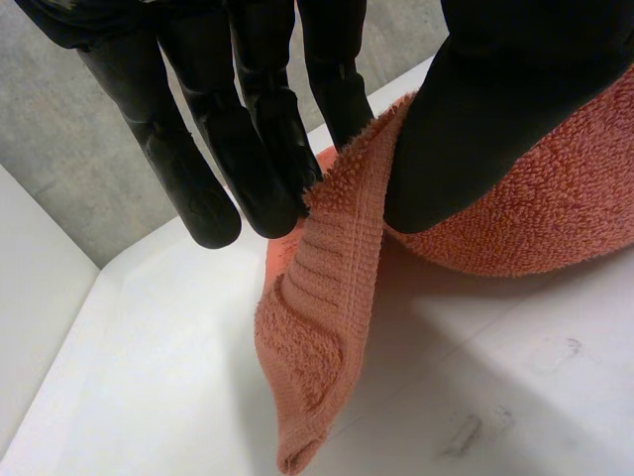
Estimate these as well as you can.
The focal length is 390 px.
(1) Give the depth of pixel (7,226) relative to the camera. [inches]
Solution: Close to 17.9 inches.
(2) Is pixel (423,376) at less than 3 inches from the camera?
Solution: no
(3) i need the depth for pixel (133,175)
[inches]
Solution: Its depth is about 23.4 inches.
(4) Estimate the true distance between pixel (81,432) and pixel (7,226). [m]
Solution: About 0.330 meters.
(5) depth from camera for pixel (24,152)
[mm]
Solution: Approximately 542 millimeters.
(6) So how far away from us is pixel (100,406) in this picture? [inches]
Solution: Maybe 10.4 inches.
